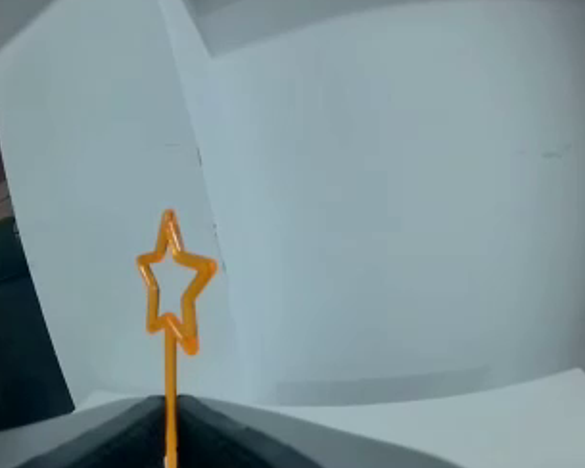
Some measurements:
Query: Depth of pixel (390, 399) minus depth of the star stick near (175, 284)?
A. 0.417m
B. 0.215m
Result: B. 0.215m
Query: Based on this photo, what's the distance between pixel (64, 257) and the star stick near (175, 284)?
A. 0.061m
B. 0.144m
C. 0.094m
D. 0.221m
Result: D. 0.221m
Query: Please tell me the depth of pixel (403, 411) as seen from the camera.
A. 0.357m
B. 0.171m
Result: A. 0.357m
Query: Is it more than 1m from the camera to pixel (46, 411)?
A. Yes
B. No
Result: B. No
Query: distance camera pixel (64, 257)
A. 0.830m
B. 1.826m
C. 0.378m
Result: C. 0.378m
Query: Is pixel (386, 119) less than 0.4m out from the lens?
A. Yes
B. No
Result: B. No
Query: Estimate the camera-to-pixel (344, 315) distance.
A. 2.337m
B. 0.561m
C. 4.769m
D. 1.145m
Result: B. 0.561m
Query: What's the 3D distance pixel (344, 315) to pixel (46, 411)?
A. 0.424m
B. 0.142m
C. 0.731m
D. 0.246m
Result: C. 0.731m
